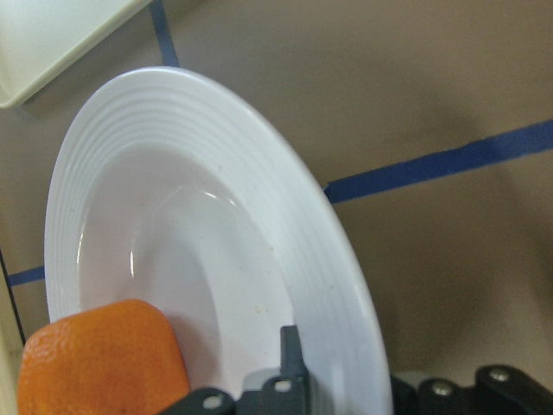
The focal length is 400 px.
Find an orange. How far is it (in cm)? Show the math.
Location: (110, 359)
Edges: (22, 357), (181, 357)
Size in the image = 181 - 22 = 159 px
Real size ≈ 7.7 cm
Depth = focal length × real size / size in the image = 400 × 7.7 / 159 = 19.4 cm
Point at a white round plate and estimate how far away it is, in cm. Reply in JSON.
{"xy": [185, 207], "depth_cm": 19.5}
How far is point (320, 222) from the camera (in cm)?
11.2
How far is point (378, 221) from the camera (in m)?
0.172
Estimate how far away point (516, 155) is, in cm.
14.4
